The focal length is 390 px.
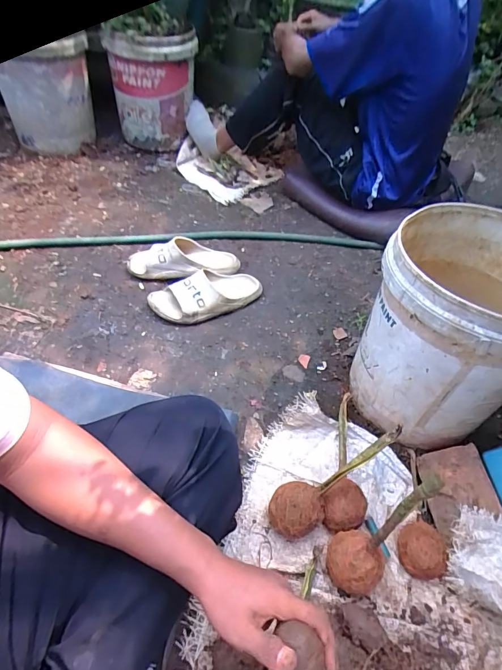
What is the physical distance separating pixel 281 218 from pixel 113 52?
2.481 ft

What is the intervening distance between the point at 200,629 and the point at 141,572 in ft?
0.605

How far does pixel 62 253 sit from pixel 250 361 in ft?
2.010

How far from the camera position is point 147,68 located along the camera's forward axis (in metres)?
1.258

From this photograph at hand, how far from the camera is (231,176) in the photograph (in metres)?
1.440

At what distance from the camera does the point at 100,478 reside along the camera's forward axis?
397 millimetres

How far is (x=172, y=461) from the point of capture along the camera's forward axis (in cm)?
45.8

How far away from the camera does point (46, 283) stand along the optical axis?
979 millimetres

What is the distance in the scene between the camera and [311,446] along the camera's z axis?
749mm

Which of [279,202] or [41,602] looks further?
[279,202]

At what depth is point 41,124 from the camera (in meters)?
1.317

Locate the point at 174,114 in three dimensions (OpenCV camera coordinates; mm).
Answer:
(-280, -811, 1427)

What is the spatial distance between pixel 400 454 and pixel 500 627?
277mm

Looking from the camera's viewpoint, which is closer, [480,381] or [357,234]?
[480,381]

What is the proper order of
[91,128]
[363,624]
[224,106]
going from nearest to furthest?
[363,624], [91,128], [224,106]

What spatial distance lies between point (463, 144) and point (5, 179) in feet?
6.087

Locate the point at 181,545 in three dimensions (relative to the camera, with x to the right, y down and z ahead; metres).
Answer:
(-0.071, 0.214, 0.395)

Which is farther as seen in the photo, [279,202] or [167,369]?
[279,202]

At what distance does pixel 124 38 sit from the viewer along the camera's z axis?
1199mm

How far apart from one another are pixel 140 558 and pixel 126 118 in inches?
59.34

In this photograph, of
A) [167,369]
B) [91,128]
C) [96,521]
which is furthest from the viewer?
[91,128]

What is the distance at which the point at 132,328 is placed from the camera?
2.931 ft

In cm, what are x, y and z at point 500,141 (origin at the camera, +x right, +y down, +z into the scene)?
(117.9, -91.6, 183.9)
